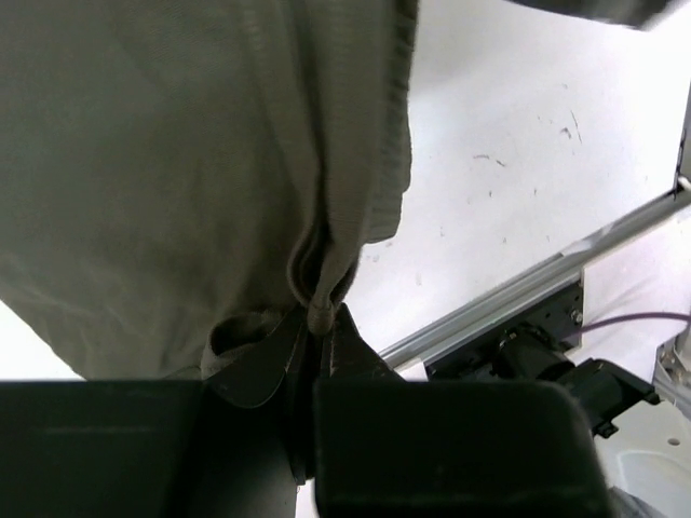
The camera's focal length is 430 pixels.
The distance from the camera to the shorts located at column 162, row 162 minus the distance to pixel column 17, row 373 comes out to -6.2 cm.
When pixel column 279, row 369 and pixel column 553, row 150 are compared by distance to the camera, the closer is pixel column 279, row 369.
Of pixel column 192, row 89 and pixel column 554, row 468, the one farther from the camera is pixel column 192, row 89.
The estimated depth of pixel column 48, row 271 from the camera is 22.3 cm.
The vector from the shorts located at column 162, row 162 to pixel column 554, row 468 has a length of 22.3 cm.
